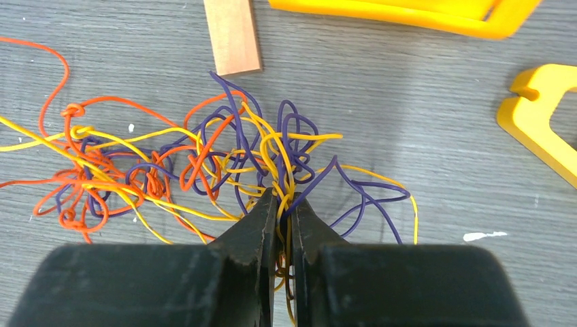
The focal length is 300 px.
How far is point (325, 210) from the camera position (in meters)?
0.188

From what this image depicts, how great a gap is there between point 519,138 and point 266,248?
169 mm

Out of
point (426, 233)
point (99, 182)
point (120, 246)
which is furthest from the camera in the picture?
point (426, 233)

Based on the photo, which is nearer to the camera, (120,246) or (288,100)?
(120,246)

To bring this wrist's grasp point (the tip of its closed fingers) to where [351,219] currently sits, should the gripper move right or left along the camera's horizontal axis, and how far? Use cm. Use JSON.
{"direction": "right", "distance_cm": 4.2}

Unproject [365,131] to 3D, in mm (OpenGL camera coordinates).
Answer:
(46, 20, -180)

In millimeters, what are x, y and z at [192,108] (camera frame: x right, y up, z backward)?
(-62, 35, -186)

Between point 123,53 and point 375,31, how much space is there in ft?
0.515

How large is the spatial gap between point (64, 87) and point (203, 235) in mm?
133

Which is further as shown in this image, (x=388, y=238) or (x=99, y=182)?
(x=388, y=238)

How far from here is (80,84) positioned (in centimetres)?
19.0

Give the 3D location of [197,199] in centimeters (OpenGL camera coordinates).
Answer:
(-6.1, -2.3, -19.4)

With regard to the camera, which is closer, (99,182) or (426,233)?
(99,182)

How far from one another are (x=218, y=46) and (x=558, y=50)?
19.3 cm

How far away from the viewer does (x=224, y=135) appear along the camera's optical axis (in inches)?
7.36

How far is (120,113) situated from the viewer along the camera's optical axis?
0.191 m

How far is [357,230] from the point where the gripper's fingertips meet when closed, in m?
0.065

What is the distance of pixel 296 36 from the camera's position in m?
0.175

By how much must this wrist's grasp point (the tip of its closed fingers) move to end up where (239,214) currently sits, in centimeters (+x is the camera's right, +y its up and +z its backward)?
(-3.0, -1.6, -4.3)

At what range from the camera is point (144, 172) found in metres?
0.189

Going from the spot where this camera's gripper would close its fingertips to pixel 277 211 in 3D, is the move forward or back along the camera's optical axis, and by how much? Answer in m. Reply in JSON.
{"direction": "back", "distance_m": 0.031}

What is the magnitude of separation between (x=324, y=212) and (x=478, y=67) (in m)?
0.125

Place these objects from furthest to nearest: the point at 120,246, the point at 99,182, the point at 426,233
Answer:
the point at 426,233 > the point at 99,182 > the point at 120,246

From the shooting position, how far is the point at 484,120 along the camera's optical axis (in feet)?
0.567

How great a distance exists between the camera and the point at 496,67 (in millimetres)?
169

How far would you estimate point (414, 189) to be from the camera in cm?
18.2

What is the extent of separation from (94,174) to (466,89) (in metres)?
0.224
